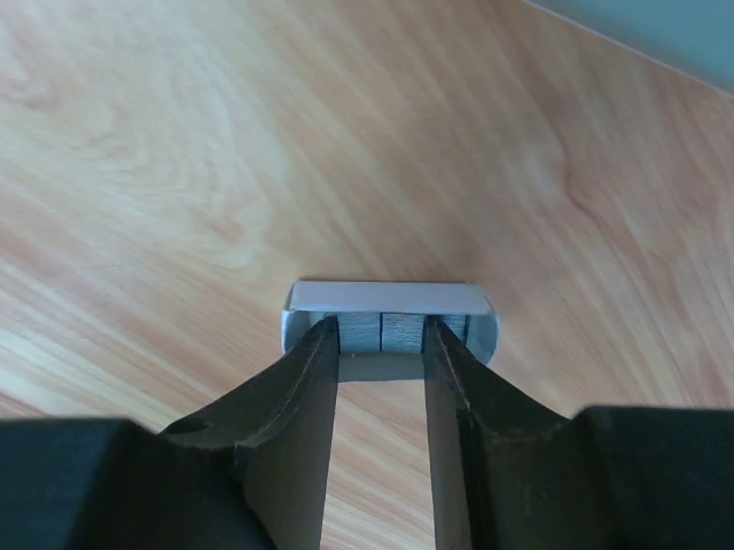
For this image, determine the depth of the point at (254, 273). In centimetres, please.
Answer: 13.9 cm
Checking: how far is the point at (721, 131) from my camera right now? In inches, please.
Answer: 4.7 in
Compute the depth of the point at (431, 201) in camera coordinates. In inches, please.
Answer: 5.0 in
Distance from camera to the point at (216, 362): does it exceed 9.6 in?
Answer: No
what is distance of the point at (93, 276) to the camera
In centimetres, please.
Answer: 13.7 cm
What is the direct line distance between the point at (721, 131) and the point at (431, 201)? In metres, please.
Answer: 0.073 m
